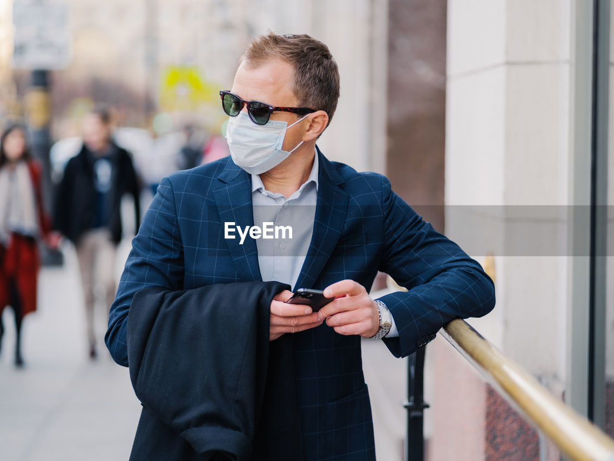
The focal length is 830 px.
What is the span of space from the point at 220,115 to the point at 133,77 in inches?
1076

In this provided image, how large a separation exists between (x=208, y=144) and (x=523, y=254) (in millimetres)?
13645

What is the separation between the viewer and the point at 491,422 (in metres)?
3.46

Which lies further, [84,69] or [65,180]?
[84,69]

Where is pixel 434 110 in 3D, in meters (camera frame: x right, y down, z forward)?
(1.20, -1.12, 7.74)

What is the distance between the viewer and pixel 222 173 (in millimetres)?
2169

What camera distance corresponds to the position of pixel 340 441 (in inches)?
82.8

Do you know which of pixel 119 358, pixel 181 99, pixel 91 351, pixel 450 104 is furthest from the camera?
pixel 181 99

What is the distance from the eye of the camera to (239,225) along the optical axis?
6.76 ft

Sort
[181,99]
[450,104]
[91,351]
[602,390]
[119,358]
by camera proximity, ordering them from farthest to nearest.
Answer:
[181,99], [91,351], [450,104], [602,390], [119,358]

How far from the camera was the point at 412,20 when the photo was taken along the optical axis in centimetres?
762

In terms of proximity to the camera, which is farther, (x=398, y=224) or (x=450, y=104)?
(x=450, y=104)

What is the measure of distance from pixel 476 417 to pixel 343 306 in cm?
194

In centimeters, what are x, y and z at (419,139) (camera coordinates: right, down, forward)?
(106, -86, 783)

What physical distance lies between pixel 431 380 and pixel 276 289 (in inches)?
178

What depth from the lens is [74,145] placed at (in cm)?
2732

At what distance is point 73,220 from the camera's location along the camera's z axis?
285 inches

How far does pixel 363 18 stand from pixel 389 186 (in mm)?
7590

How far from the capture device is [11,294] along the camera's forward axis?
706 centimetres

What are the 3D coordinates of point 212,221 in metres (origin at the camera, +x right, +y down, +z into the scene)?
(-0.24, -0.02, 2.06)

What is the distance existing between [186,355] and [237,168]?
0.56m

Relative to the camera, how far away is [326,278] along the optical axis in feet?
6.91

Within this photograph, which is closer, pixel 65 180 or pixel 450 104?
pixel 450 104
